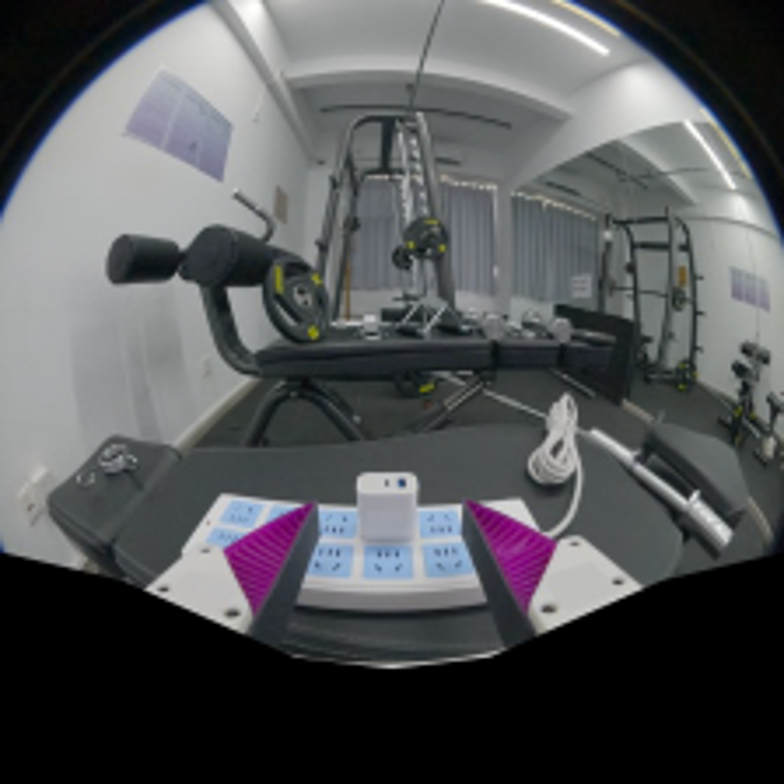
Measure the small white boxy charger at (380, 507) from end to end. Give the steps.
Actual span: about 4.1 cm
Edge pixels: (358, 507), (414, 507)
Apparent span = 414 - 358 = 56 px
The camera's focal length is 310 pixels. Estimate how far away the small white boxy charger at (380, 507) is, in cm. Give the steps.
Distance = focal length * actual span / apparent span = 310 * 4.1 / 56 = 22.7 cm
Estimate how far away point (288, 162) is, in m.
2.34
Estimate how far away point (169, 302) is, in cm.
108.7
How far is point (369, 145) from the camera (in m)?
3.20
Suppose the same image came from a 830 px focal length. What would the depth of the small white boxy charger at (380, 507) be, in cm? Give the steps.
Distance = focal length * actual span / apparent span = 830 * 4.1 / 56 = 60.8 cm
